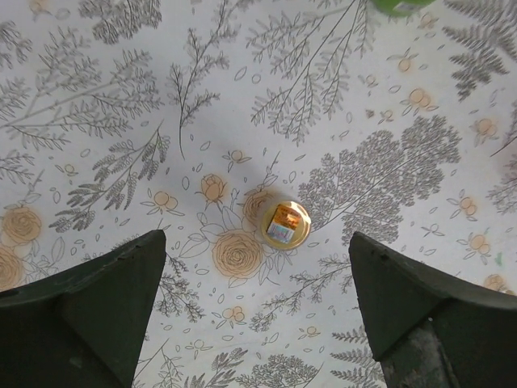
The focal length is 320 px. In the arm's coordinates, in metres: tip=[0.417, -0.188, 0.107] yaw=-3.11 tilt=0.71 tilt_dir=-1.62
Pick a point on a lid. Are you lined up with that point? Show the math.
Lid: at (286, 220)
Going straight down, the gripper lands at: (248, 203)
Offset right in the image ≈ 0.027 m
Offset up in the image ≈ -0.010 m
Image right, in the arm's axes = (cos(yaw), sin(yaw)) = (cos(-3.11), sin(-3.11)) = (-1.000, -0.032)
Image up, in the arm's axes = (-sin(yaw), cos(yaw)) = (0.032, -1.000)
Move = offset right × image right + offset up × image up = 0.027 × (-1.000, -0.032) + (-0.010) × (0.032, -1.000) = (-0.027, 0.009) m
Goal = tip + move = (0.417, -0.188) + (-0.027, 0.009) = (0.390, -0.179) m
Length of the move = √((-0.027)² + 0.009²) = 0.028 m
Lined up (within 0.02 m)? 0.028 ≥ 0.02, so no
